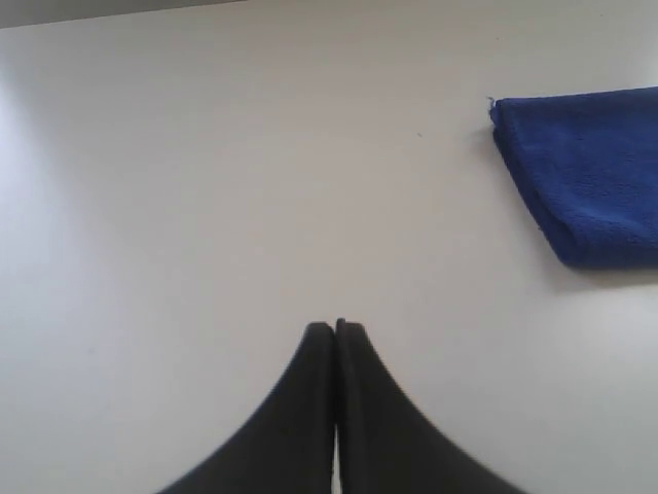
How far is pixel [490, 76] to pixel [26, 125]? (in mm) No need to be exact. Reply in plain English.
Looks like 408 millimeters.
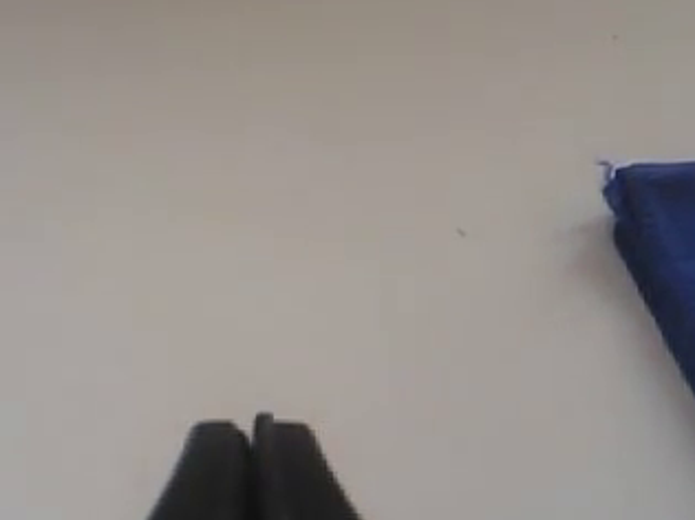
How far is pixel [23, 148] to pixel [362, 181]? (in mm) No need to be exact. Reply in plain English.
Looks like 160 millimeters.
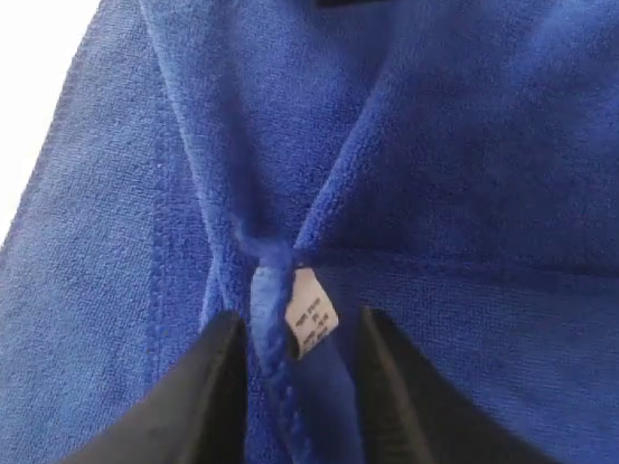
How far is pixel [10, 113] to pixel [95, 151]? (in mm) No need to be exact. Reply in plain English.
Looks like 47 millimeters.
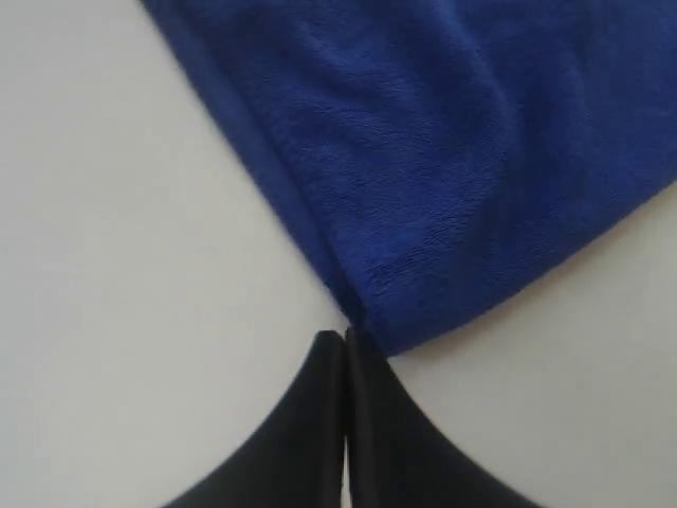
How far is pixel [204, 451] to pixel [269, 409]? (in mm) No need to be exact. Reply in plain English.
Looks like 26 millimeters.
